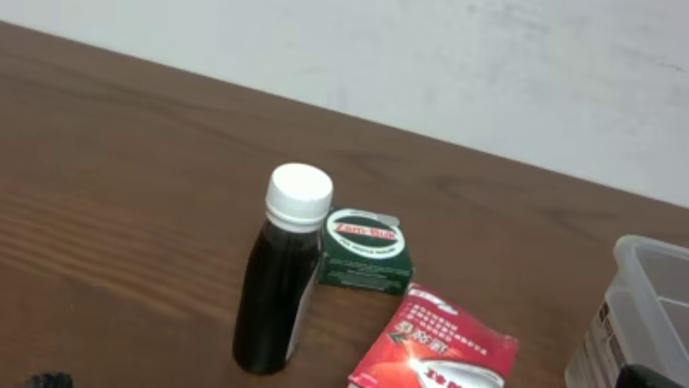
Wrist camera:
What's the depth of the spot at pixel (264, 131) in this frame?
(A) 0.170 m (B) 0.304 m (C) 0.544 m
(C) 0.544 m
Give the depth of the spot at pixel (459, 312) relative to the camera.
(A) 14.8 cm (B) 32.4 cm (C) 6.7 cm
(B) 32.4 cm
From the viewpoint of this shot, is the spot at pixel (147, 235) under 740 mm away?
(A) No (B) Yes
(B) Yes
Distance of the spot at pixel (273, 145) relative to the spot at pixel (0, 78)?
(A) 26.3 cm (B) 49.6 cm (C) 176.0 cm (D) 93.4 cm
(A) 26.3 cm
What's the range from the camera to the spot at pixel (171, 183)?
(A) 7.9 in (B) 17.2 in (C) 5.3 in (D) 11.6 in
(B) 17.2 in
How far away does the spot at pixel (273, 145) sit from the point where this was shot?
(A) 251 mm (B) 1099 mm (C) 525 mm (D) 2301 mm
(C) 525 mm
